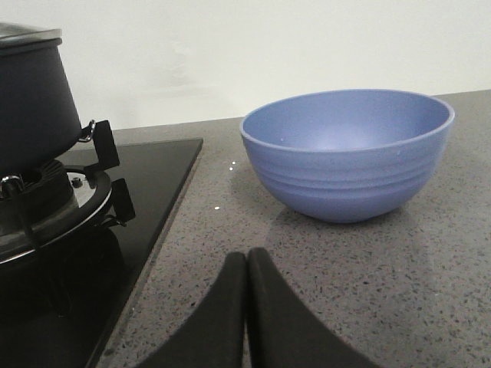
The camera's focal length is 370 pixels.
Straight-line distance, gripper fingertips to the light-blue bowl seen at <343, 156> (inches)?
4.6 in.
